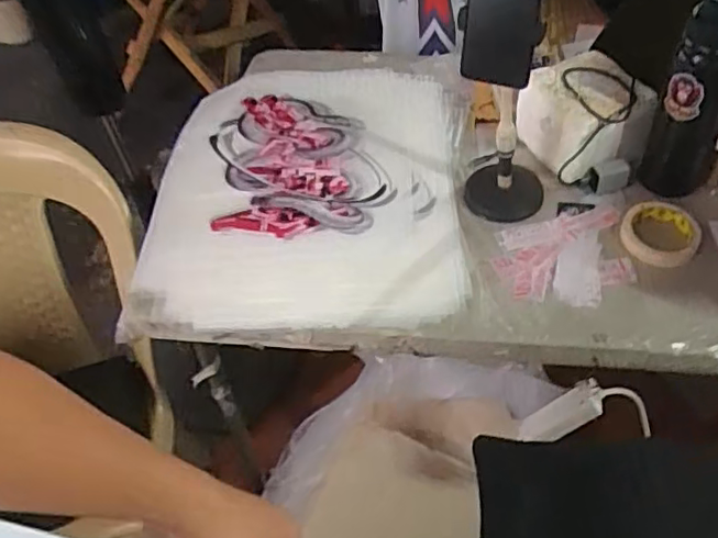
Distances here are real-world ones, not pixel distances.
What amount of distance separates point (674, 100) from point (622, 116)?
80 millimetres

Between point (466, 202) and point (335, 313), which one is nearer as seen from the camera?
point (335, 313)

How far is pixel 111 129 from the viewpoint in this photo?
1.284 metres

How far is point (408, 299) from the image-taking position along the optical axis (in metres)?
0.789

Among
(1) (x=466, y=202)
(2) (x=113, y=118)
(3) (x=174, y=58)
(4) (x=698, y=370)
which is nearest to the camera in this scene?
(4) (x=698, y=370)

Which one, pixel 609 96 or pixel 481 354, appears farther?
pixel 609 96

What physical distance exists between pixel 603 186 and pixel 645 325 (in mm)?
241

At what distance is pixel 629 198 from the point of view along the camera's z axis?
0.876 metres

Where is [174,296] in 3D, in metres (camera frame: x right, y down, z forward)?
(-0.214, 0.032, 0.828)

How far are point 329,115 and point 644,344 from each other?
60.7 centimetres

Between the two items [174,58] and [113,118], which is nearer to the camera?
[113,118]

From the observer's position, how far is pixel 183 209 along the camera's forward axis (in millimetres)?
931

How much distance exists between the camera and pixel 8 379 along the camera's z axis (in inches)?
16.63

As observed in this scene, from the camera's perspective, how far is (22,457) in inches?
17.29

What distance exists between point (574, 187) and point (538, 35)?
30.9 centimetres

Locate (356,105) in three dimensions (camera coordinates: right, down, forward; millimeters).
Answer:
(-1, -274, 1103)

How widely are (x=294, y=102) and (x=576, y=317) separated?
585 mm

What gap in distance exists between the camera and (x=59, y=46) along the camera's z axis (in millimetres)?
1200

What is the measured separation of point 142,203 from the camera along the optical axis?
1360 mm

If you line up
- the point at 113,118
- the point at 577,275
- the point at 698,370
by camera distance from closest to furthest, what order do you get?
the point at 698,370, the point at 577,275, the point at 113,118

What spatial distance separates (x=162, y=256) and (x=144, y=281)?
40 mm

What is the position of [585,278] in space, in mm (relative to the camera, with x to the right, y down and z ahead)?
(279, 12, 779)

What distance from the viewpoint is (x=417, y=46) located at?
1.369 meters
